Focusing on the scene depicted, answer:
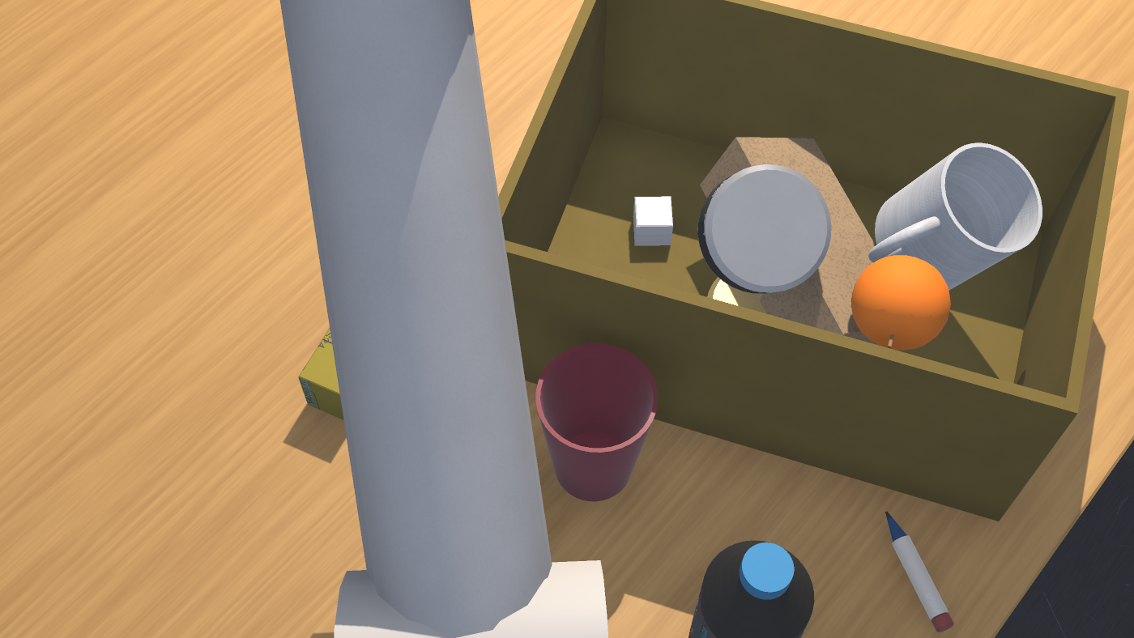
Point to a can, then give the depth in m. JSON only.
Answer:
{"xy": [765, 229], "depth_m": 0.904}

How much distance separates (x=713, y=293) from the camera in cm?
101.3

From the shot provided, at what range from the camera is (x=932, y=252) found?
93.3cm

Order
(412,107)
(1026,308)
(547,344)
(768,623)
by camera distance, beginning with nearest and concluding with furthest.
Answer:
(412,107), (768,623), (547,344), (1026,308)

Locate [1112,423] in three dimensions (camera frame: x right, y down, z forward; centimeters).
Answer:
(39.8, 7.7, 100.2)

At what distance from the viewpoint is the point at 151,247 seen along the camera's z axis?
3.529ft

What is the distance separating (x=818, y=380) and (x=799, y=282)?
0.228 feet

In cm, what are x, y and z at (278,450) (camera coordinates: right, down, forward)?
(-20.8, 9.5, 98.8)

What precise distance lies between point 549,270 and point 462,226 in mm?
437

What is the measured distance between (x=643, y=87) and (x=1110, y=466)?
1.481ft

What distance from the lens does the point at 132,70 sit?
3.826 ft

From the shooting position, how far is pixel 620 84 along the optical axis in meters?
1.097

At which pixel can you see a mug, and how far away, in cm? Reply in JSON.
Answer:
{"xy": [976, 202], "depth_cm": 98.5}

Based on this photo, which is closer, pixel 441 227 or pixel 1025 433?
pixel 441 227

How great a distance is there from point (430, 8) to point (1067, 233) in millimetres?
671

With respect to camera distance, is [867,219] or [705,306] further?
[867,219]

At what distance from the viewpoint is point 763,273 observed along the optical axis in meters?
0.904

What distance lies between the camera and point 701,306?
2.798ft

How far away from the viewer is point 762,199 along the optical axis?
0.904 metres
